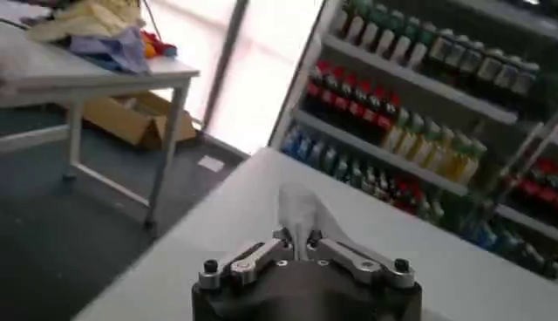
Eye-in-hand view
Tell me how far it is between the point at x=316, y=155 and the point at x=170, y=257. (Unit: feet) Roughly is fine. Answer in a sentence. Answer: It comes to 4 ft.
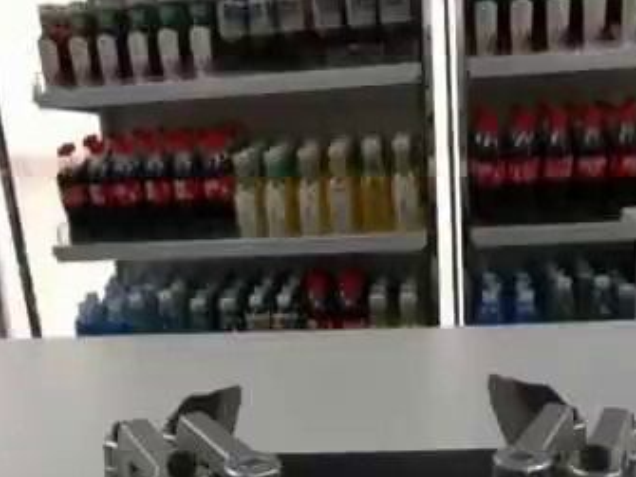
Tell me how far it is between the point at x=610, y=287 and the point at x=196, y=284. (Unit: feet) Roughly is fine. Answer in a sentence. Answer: It comes to 3 ft.
